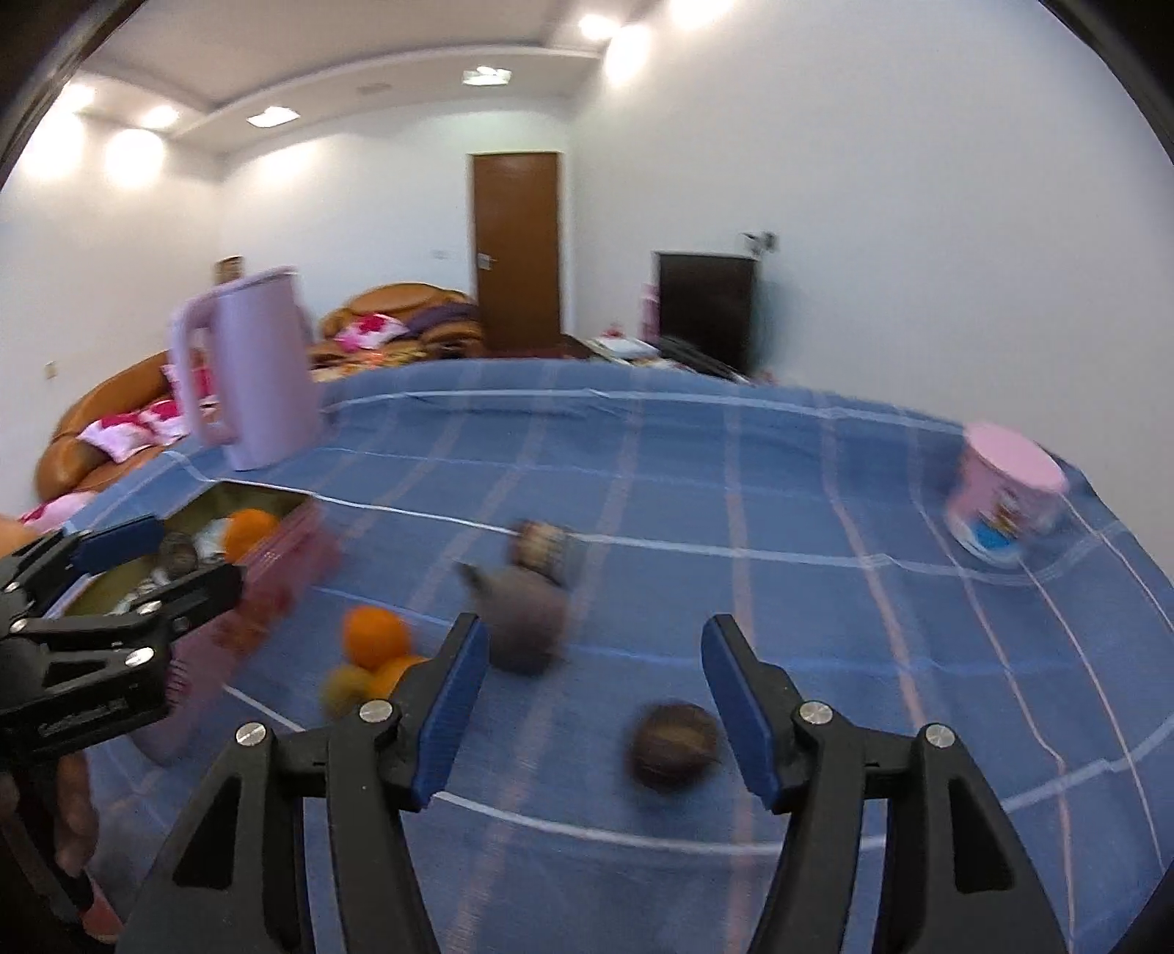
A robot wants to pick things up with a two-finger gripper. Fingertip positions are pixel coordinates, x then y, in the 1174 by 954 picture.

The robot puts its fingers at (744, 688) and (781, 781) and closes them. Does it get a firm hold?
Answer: No

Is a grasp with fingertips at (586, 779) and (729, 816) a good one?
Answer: No

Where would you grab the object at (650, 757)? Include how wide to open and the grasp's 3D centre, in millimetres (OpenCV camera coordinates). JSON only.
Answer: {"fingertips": [[602, 738], [739, 769]], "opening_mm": 56, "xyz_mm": [31, 98, 155]}

